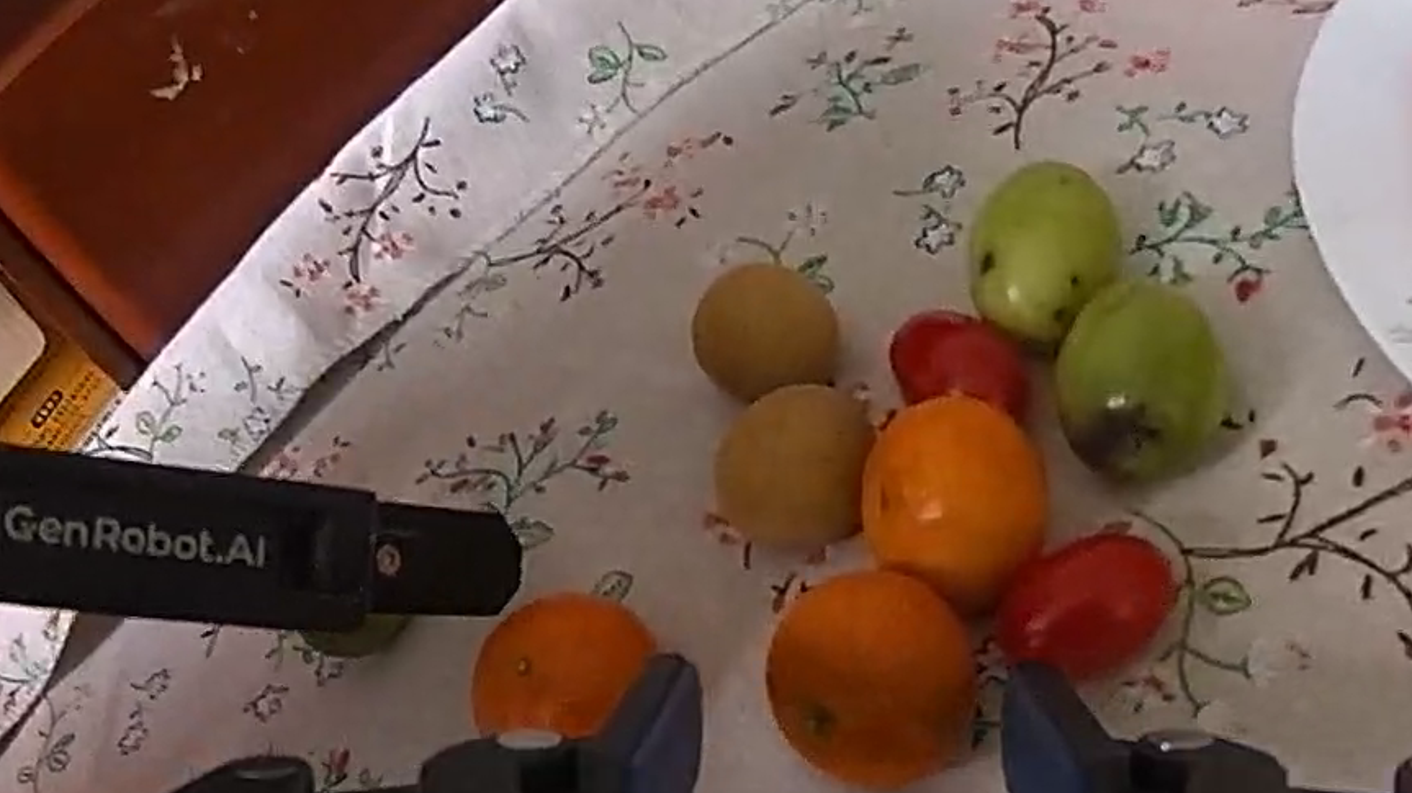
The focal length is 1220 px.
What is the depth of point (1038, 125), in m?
0.266
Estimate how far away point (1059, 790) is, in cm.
10.2
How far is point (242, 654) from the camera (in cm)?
25.7
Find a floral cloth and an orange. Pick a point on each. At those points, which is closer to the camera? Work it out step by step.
Floral cloth: pixel (843, 12), depth ≈ 33.5 cm
Orange: pixel (871, 661), depth ≈ 16.7 cm
Comparison: 16.7 < 33.5
Closer to the camera: orange
